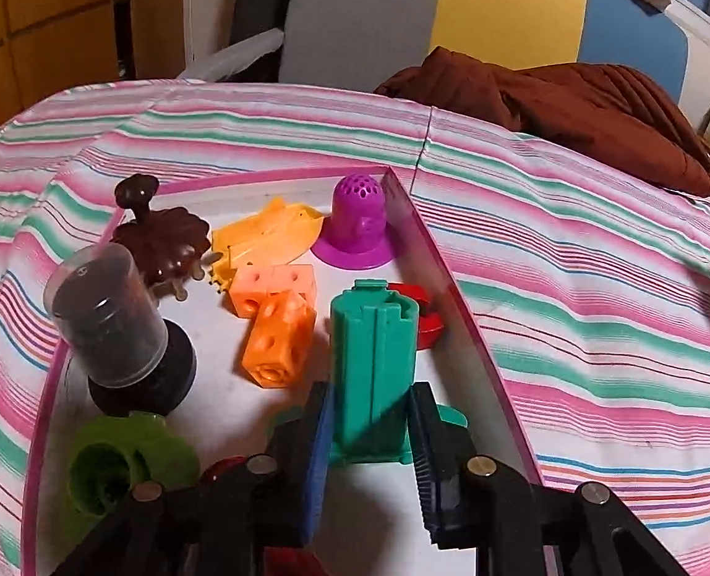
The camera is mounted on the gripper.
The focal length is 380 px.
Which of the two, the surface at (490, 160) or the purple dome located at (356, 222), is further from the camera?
It would be the surface at (490, 160).
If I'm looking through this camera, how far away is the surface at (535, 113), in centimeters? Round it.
42 centimeters from the camera.
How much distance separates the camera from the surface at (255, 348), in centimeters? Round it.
16 centimeters or so.
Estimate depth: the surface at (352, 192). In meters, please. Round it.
0.21 meters from the camera.
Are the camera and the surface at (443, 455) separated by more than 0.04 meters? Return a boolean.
True
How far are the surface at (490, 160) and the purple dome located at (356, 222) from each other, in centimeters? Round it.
I get 20 centimeters.
